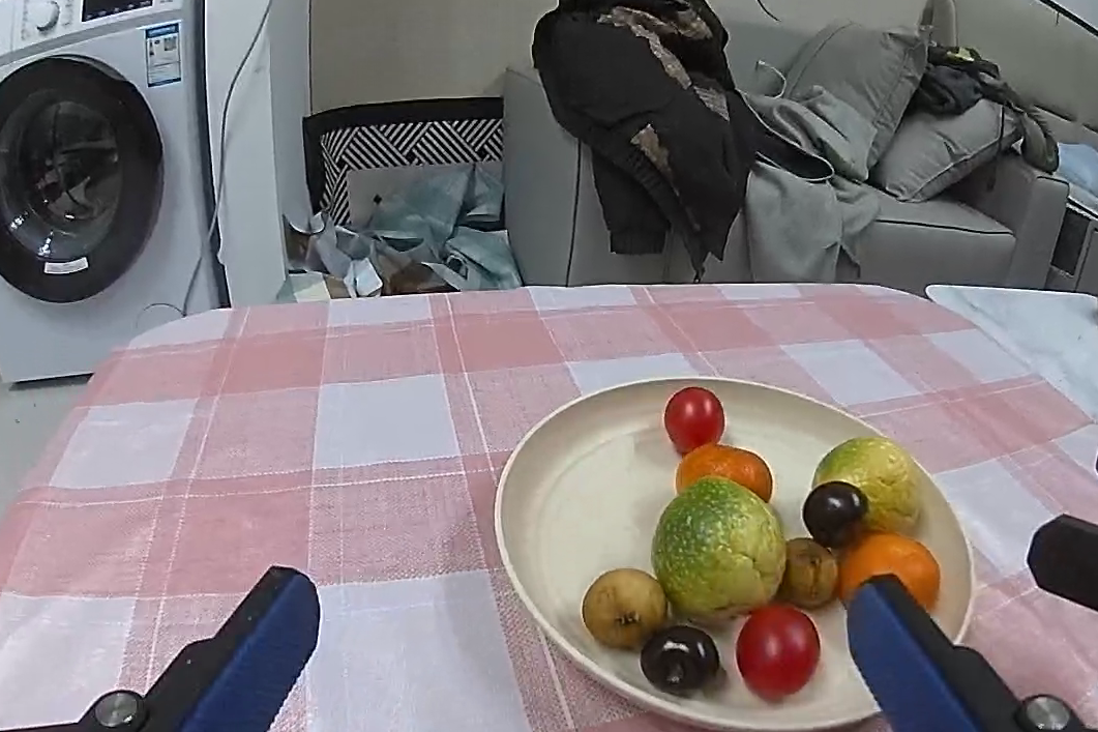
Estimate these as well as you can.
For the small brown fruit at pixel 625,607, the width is 0.028m.
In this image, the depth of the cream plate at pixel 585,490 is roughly 0.271m.
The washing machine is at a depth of 0.924m.
